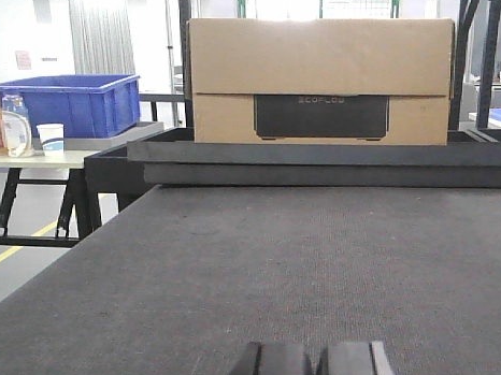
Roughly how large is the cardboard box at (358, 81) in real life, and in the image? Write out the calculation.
Actual size ≈ 46.7 cm
Opposite edges: (191, 81), (449, 82)
Size in pixels = √((449 - 191)² + (82 - 81)²) = 258 px
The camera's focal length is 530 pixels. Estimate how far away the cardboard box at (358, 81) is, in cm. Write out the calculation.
Depth = focal length · actual size / size in pixels = 530 · 46.7 / 258 = 95.9 cm
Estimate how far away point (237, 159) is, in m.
0.971
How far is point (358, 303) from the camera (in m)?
0.509
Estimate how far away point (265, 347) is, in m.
0.110
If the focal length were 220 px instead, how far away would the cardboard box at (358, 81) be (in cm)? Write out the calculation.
Depth = focal length · actual size / size in pixels = 220 · 46.7 / 258 = 39.8 cm
